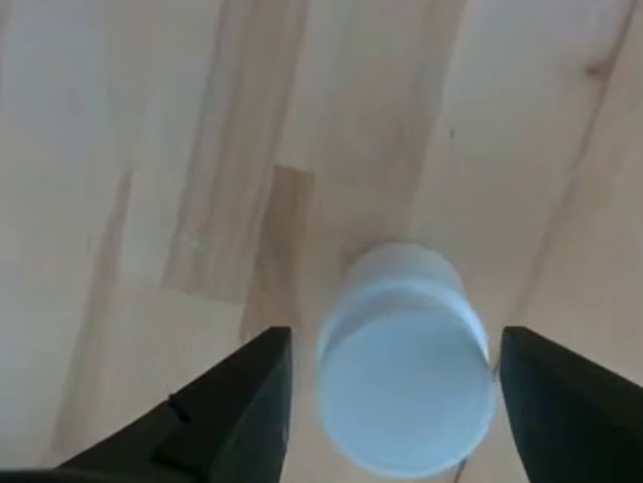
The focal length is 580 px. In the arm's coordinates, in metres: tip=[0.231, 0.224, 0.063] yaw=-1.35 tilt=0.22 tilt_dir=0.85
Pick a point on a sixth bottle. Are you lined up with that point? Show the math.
Sixth bottle: pixel (402, 383)
Spot straight below the gripper: (408, 353)
Gap right in the picture: about 0.000 m
Gap up in the picture: about -0.006 m
Picture right, in the arm's axes = (cos(yaw), sin(yaw)) = (cos(-1.35), sin(-1.35)) = (0.219, -0.976)
Picture up, in the arm's axes = (-sin(yaw), cos(yaw)) = (0.976, 0.219)
Move = gap right * picture right + gap up * picture up = 0.000 * (0.219, -0.976) + (-0.006) * (0.976, 0.219) = (-0.006, -0.001) m
Goal = tip + move = (0.231, 0.224) + (-0.006, -0.001) = (0.225, 0.223) m
Length of the move = sqrt((-0.006)^2 + (-0.001)^2) = 0.006 m
Lined up (within 0.02 m)? 0.006 < 0.02, so yes
